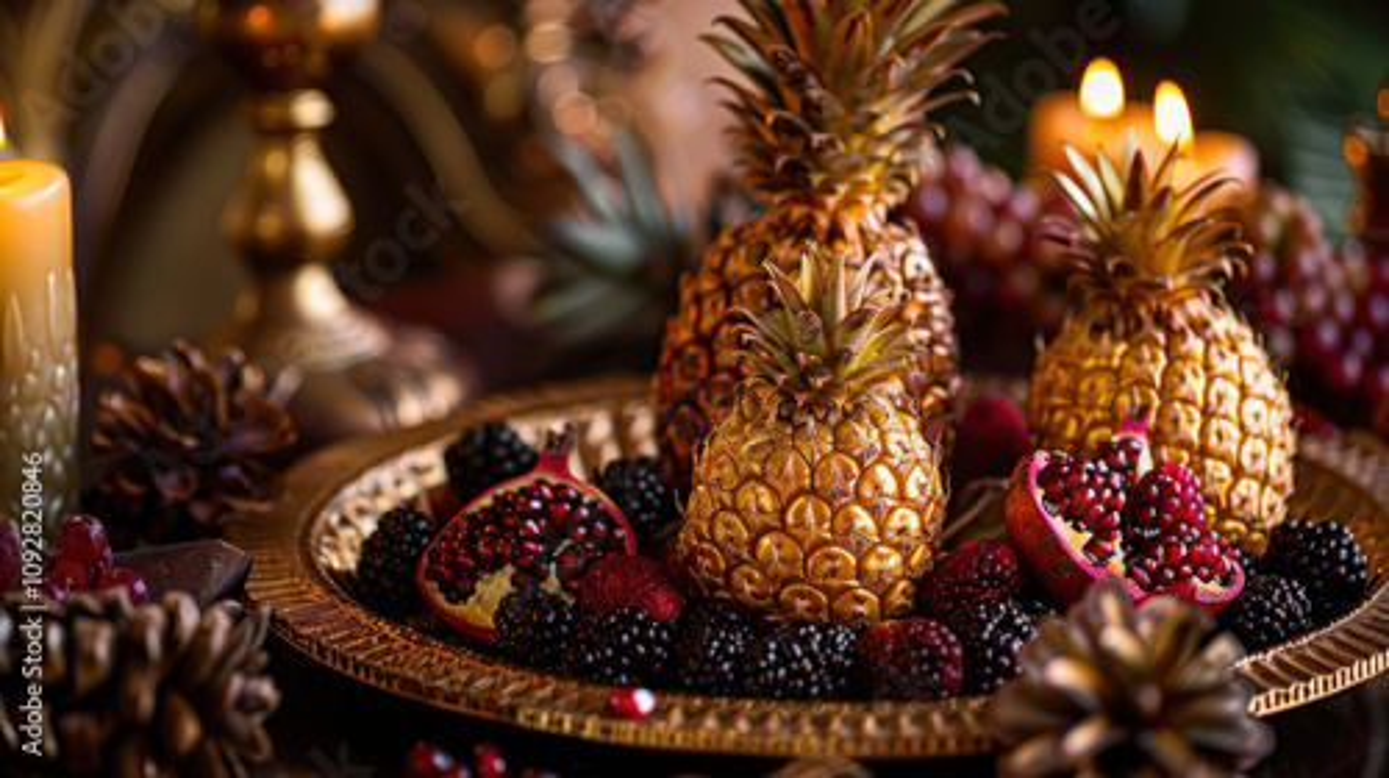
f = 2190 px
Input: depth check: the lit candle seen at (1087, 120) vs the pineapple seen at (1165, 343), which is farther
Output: lit candle
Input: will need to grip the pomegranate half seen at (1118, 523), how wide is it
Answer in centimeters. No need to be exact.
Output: 8
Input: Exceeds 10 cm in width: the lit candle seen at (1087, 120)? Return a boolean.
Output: False
